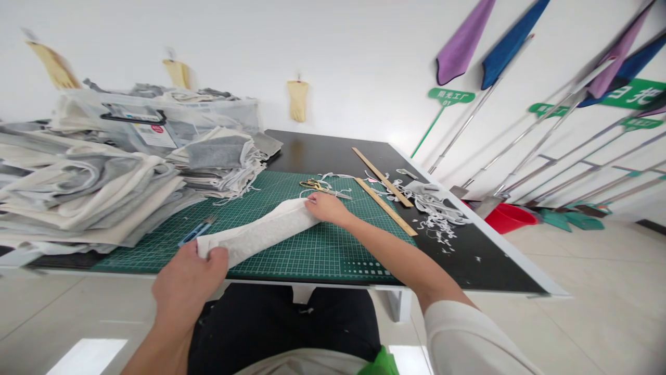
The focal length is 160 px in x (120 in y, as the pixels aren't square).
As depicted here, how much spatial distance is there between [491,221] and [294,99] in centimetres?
224.4

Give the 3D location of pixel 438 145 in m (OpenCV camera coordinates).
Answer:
(0.903, -0.451, 1.319)

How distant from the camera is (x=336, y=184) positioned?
60.3 centimetres

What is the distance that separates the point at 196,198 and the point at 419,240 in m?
0.616

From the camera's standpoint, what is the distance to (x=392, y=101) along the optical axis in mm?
1138

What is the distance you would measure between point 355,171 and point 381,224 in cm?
67.6

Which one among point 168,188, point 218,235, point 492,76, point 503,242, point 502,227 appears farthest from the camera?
point 502,227

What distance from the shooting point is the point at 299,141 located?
132.7 cm

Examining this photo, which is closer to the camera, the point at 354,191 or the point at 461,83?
the point at 354,191

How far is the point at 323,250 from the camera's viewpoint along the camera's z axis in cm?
34.6

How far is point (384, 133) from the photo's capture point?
131.5cm

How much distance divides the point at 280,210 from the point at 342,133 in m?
1.197

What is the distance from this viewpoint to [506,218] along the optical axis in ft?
5.090

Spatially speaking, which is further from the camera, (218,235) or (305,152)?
(305,152)

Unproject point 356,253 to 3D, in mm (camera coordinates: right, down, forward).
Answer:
(58, 196, 348)

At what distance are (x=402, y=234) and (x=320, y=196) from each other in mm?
256

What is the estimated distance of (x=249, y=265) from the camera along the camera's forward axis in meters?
0.299

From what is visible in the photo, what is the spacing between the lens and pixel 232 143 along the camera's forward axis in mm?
458

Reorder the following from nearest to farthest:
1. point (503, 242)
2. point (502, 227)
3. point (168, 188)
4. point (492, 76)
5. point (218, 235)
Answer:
1. point (218, 235)
2. point (168, 188)
3. point (503, 242)
4. point (492, 76)
5. point (502, 227)

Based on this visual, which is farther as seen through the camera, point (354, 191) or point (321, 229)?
point (354, 191)

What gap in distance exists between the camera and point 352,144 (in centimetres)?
120.8

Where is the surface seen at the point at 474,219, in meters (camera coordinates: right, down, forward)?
(0.489, 0.147, 0.537)

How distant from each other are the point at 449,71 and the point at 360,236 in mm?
1348
